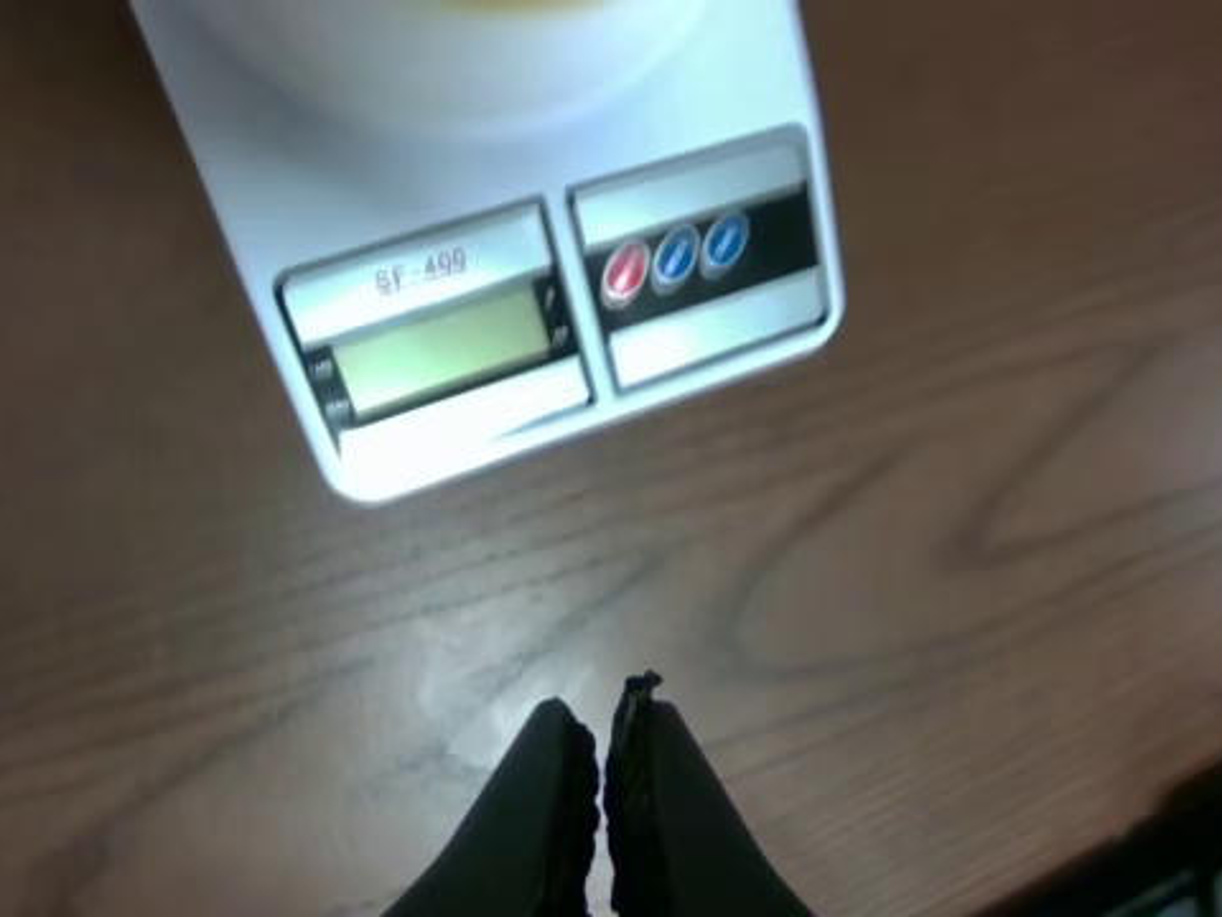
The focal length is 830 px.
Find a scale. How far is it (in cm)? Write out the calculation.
Position in the image: (520, 278)
Opposite edges: (236, 259), (807, 65)
Apparent size = √((807 − 236)² + (259 − 65)²) = 603 px
Actual size ≈ 15.1 cm
Distance = focal length × actual size / apparent size = 830 × 15.1 / 603 = 20.8 cm
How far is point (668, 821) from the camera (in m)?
0.067
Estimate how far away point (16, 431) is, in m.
0.201
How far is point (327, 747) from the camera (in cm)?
23.8
